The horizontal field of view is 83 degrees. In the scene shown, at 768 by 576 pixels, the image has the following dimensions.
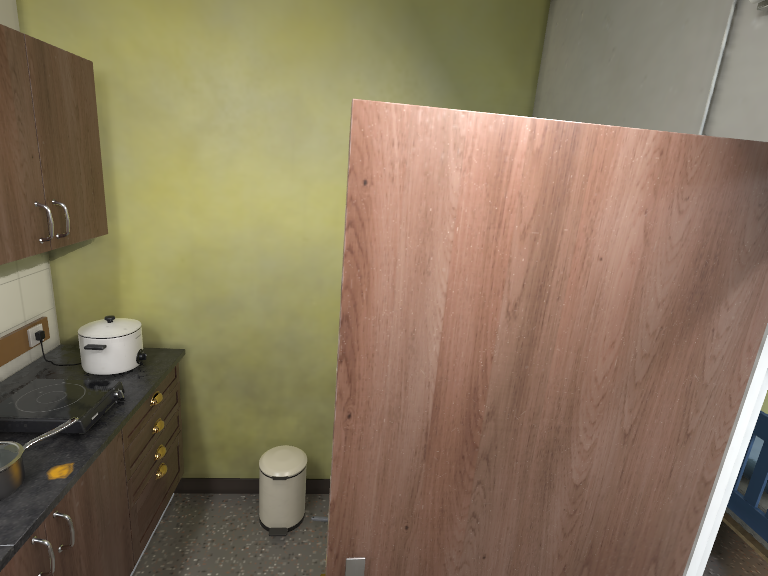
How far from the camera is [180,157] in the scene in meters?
2.00

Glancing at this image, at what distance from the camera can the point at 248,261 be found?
2162 mm

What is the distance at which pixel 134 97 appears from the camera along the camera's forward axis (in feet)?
6.30

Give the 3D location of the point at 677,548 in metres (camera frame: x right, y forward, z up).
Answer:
(0.707, 1.038, -0.628)

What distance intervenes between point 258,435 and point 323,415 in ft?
1.26

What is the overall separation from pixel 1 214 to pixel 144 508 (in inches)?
53.88

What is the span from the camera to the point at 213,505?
241.4 cm

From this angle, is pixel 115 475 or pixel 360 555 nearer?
pixel 360 555

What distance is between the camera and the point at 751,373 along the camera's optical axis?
968mm

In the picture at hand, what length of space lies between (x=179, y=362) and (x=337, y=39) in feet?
5.82

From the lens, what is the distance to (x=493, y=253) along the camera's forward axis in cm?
77.6

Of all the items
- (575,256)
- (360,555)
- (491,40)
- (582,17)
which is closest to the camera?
(575,256)

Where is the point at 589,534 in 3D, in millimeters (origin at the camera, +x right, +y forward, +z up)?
(473, 991, -567)

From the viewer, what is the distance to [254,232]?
6.974ft

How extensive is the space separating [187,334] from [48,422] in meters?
0.79

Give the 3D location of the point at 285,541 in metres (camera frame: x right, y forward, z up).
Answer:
(-0.508, 2.223, -1.308)

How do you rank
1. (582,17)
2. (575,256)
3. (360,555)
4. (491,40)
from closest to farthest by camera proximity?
(575,256)
(360,555)
(582,17)
(491,40)

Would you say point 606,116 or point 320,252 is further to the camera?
point 320,252

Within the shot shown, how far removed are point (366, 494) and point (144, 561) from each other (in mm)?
1831

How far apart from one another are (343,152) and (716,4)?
1.42m

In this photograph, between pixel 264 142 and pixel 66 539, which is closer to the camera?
pixel 66 539

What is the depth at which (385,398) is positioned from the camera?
83.0 cm

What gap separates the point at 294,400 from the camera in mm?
2393
